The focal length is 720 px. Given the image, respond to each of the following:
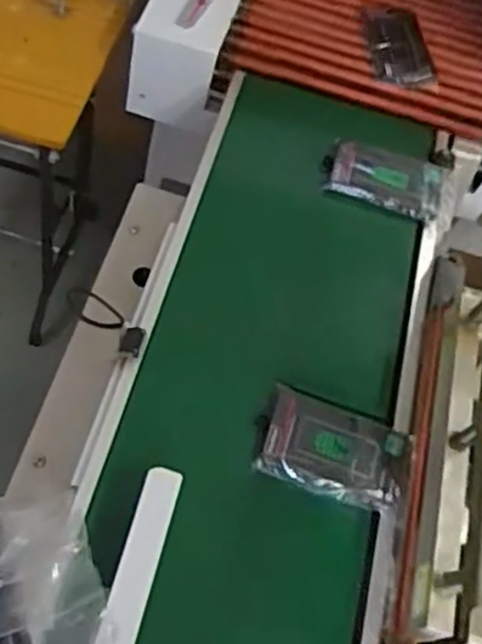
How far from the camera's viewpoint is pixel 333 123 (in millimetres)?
1056

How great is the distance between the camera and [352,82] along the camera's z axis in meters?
1.027

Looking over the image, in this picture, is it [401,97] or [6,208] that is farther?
[6,208]

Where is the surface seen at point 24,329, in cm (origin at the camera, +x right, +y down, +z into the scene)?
(-49.2, 1.5, 156.8)

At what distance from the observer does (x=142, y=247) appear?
91.2 cm

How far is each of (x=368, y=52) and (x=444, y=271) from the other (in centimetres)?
39.8

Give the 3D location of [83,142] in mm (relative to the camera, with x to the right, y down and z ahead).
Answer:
(-339, -384, 1474)

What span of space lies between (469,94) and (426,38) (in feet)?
0.362

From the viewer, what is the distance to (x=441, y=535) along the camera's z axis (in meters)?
0.666

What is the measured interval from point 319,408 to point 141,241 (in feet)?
1.061

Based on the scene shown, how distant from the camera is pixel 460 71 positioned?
3.488 feet

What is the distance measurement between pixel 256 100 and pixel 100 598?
0.767m

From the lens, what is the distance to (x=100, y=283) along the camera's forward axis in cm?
83.5

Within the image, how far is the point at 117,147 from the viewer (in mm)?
1467

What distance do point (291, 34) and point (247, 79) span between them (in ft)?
0.373

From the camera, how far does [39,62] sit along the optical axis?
98.1cm

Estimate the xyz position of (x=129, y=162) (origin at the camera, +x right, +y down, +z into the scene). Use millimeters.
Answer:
(-241, -342, 1487)

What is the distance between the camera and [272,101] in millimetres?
1038

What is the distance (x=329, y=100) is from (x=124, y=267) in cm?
39.4
